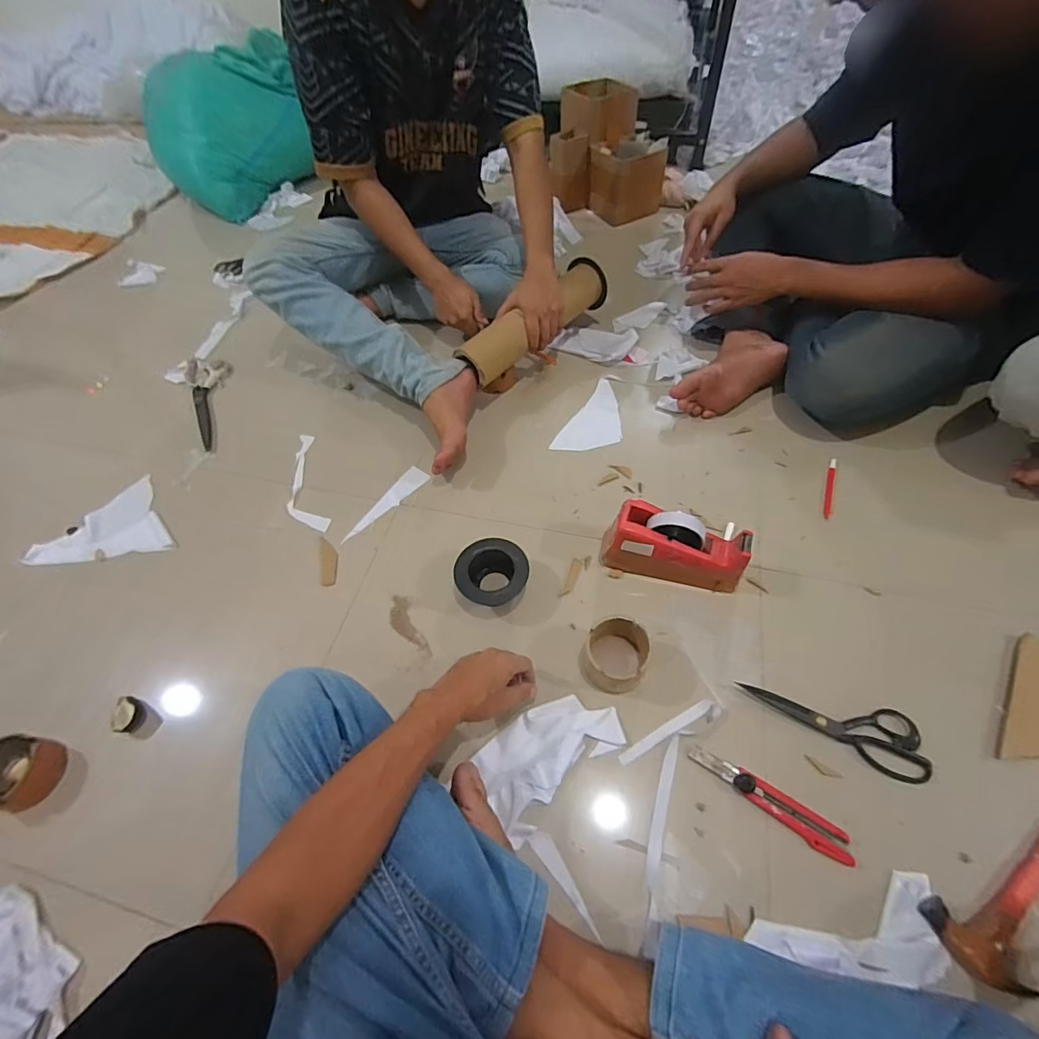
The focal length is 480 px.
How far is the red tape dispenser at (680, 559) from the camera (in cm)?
70.7
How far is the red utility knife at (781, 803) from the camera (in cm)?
55.9
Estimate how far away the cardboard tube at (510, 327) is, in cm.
97.1
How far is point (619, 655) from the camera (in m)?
0.601
